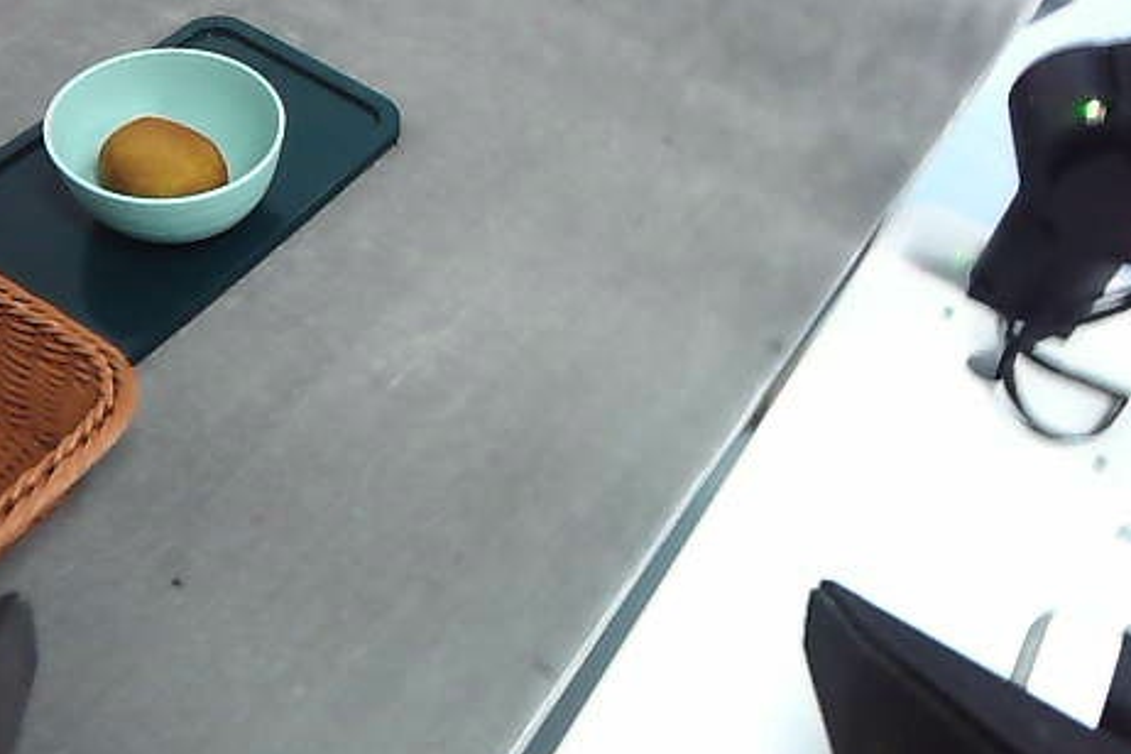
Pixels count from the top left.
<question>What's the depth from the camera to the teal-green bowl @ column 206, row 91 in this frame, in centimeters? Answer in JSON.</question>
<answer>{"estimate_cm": 60.9}</answer>
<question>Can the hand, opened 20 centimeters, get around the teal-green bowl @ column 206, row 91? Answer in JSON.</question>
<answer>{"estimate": true}</answer>
